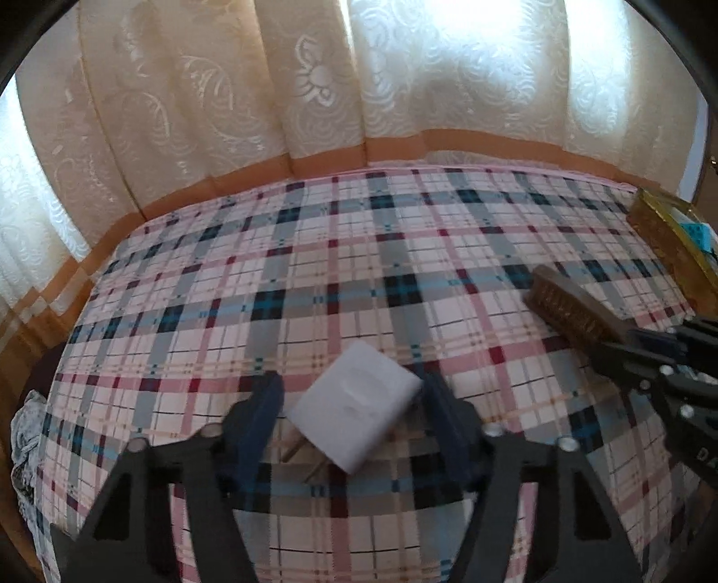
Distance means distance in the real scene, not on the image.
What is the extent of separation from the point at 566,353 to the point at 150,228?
0.434 m

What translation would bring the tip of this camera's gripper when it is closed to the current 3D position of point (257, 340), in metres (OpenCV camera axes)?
(-0.054, -0.016, 0.021)

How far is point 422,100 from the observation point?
23.4cm

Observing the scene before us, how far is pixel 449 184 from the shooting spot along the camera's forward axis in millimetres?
243

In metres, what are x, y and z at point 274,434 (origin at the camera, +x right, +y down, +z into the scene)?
(-0.036, 0.060, 0.116)

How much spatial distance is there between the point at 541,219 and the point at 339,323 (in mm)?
205

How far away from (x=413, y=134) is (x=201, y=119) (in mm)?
235

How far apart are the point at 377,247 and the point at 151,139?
0.291 meters

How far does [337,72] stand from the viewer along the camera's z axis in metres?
0.191

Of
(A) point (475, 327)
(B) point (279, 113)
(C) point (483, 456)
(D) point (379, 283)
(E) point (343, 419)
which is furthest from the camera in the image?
(B) point (279, 113)

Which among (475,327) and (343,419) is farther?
(475,327)

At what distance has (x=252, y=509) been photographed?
0.092m

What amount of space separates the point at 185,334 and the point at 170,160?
0.759 ft

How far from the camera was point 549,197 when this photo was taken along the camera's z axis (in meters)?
0.222

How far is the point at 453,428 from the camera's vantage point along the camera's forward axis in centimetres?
8.0

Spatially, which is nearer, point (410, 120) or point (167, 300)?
point (167, 300)

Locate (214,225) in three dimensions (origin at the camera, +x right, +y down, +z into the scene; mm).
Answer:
(-140, -83, 249)

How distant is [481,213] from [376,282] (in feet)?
0.402

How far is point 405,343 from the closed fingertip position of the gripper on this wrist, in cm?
3.4

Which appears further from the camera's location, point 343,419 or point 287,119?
point 287,119

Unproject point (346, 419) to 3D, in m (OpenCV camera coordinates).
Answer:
(-0.002, 0.042, 0.097)

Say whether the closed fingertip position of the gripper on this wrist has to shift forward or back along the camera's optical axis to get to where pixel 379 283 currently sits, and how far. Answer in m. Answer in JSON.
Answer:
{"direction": "forward", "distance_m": 0.038}

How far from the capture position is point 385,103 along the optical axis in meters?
0.218

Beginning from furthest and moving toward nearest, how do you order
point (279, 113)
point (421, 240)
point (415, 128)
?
1. point (415, 128)
2. point (279, 113)
3. point (421, 240)

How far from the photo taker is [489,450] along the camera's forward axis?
0.219 feet

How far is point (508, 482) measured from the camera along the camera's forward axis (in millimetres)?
52

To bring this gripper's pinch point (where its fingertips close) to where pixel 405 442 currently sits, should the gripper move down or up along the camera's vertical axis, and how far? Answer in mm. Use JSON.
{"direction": "down", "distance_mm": 24}
